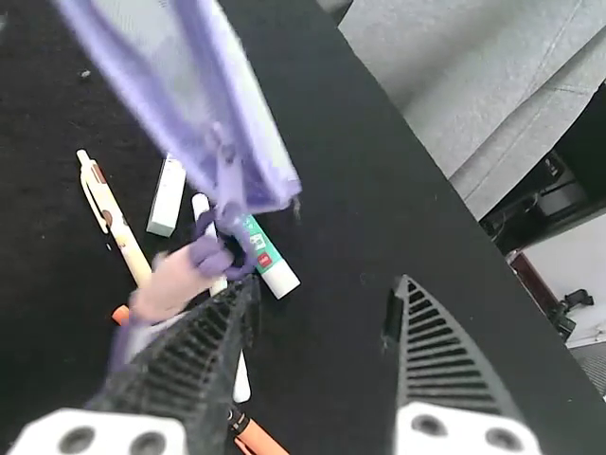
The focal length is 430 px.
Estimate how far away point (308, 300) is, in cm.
32.2
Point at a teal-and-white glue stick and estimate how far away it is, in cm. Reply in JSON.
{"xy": [278, 275], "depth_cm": 30.9}
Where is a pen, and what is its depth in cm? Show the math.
Pixel: (110, 218)
Endpoints: (98, 223), (120, 212)
Span in the image = √((120 − 98)² + (223 − 212)²) = 25 px
Physical span ≈ 1.5 cm
Depth = focal length × physical span ÷ span in the image = 430 × 1.5 ÷ 25 = 25.8 cm
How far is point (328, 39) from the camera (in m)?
0.496
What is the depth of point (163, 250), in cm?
28.5
